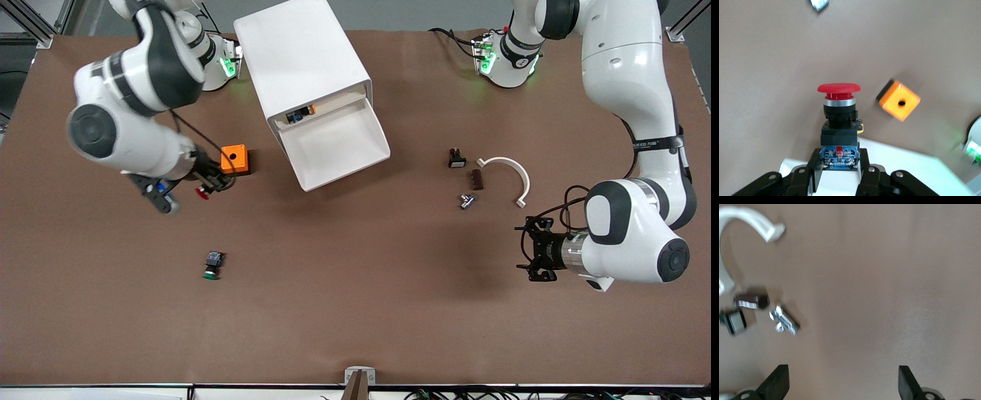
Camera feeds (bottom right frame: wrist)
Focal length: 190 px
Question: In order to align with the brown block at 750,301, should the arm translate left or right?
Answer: left

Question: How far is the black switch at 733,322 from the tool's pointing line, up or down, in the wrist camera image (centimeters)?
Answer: 0.8 up

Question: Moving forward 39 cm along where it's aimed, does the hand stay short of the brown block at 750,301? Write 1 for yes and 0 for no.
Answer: 0

